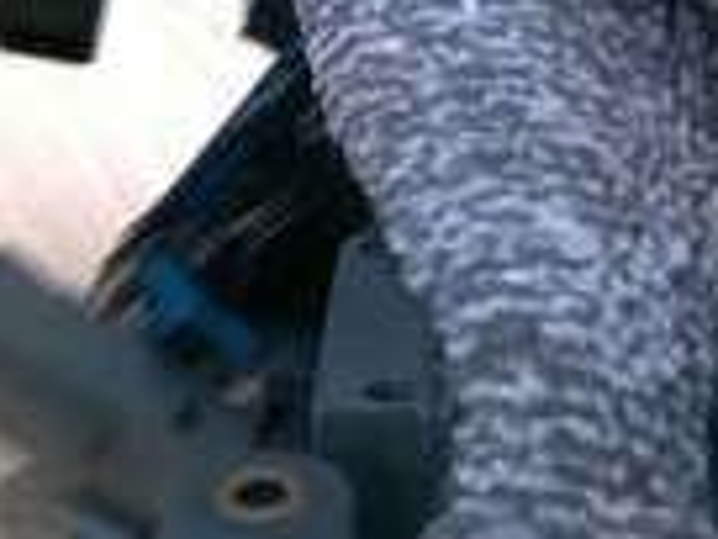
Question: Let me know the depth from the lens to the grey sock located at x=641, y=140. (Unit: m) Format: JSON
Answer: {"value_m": 0.084}

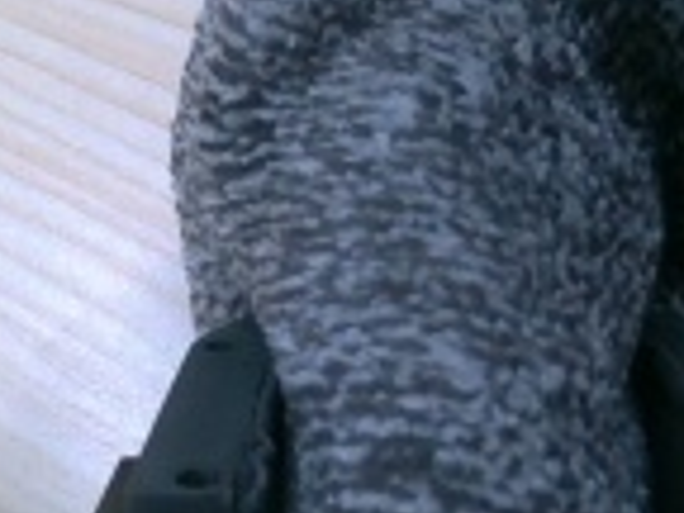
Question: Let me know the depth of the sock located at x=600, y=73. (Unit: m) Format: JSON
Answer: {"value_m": 0.089}

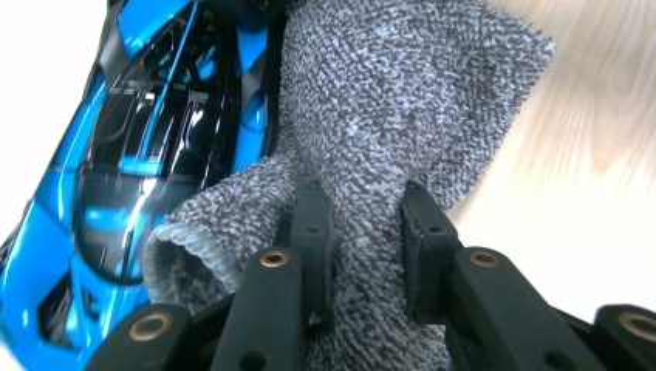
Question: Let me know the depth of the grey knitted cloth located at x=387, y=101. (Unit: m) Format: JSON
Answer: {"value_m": 0.091}

